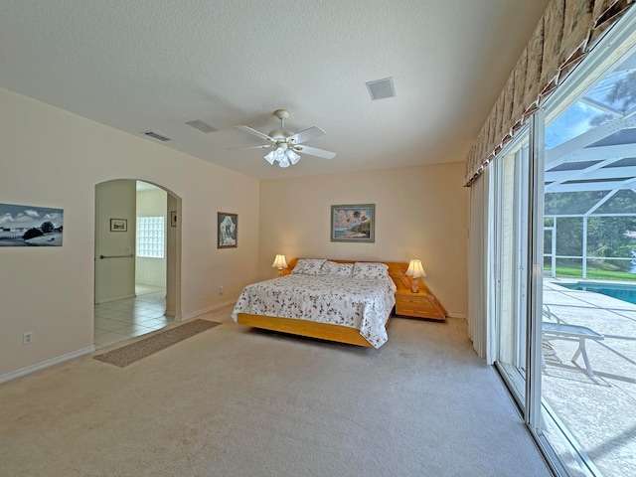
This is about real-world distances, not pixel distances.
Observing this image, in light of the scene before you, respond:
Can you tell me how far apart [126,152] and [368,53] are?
336cm

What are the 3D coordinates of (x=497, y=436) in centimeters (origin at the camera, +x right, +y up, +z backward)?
(125, -138, -184)

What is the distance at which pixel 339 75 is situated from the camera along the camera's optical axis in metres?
2.23

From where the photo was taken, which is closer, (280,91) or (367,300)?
(280,91)

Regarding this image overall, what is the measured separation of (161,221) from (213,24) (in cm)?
698

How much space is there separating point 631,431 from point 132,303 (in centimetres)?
712

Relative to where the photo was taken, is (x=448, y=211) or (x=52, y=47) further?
(x=448, y=211)

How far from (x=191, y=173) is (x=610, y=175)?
4.96 m

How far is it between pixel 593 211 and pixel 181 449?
303 centimetres

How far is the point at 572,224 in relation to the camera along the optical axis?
1.83m

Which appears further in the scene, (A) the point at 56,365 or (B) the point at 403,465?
(A) the point at 56,365

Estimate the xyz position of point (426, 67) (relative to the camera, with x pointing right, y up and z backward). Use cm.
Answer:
(87, 137, -211)

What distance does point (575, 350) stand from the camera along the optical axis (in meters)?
2.39

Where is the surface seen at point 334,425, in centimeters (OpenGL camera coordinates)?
(12, -139, -195)

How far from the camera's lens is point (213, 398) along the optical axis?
7.42 feet

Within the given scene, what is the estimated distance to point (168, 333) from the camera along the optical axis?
3773 millimetres

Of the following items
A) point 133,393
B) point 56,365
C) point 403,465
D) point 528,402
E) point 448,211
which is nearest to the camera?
point 403,465

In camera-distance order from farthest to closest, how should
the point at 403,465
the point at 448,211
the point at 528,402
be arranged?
the point at 448,211
the point at 528,402
the point at 403,465

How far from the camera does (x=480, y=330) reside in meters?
3.03

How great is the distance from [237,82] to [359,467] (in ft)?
9.95

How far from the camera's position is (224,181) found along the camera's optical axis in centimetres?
527

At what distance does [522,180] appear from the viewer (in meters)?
2.60

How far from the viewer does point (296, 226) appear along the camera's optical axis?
5.94 m
